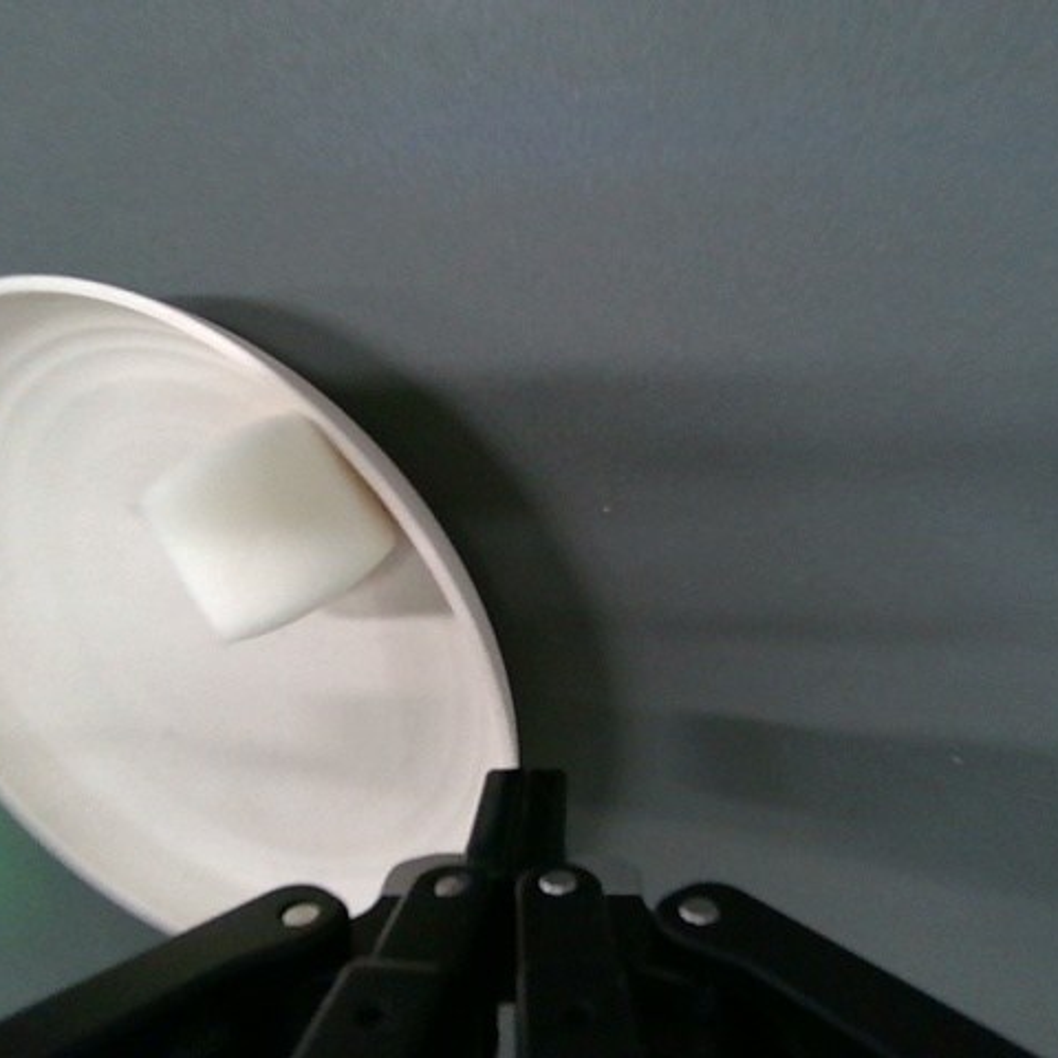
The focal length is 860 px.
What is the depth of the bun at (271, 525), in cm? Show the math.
True size ~ 3.9 cm
Edge pixels: (221, 439), (319, 606)
Apparent size = sqrt((319 - 221)**2 + (606 - 439)**2) = 194 px
Depth = focal length * true size / apparent size = 860 * 3.9 / 194 = 17.3 cm
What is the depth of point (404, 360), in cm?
18.5
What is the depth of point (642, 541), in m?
0.18
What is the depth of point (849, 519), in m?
0.17
